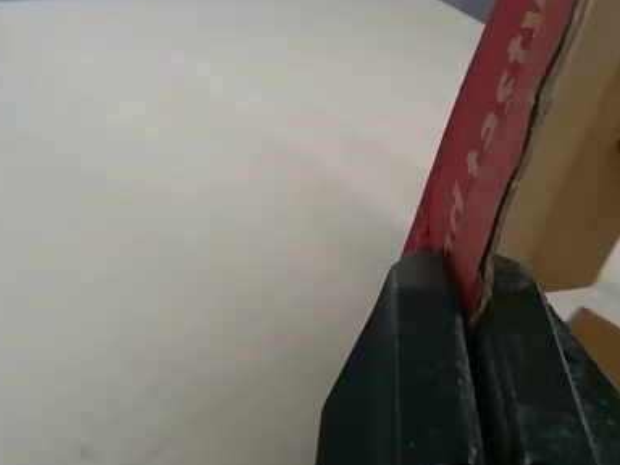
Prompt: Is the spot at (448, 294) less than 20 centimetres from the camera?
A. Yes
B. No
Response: A

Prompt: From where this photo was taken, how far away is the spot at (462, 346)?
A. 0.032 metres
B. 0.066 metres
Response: B

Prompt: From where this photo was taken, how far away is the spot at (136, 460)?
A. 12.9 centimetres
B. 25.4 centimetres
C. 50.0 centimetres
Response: B

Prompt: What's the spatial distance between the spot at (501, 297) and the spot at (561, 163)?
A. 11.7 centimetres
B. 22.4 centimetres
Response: B

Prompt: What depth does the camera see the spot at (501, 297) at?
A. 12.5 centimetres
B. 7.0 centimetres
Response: B

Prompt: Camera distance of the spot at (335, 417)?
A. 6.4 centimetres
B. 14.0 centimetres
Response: A

